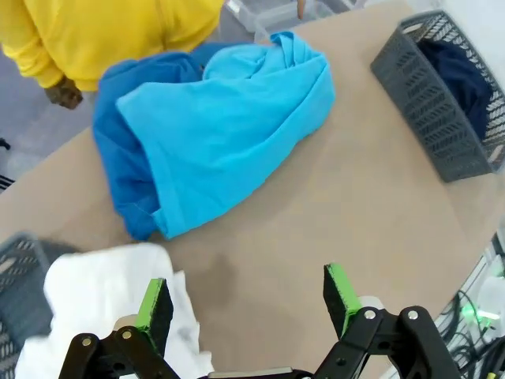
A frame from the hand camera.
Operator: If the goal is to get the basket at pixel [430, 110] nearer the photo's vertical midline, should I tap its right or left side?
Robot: Right.
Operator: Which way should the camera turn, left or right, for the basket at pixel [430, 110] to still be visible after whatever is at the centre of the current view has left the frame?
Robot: Right.
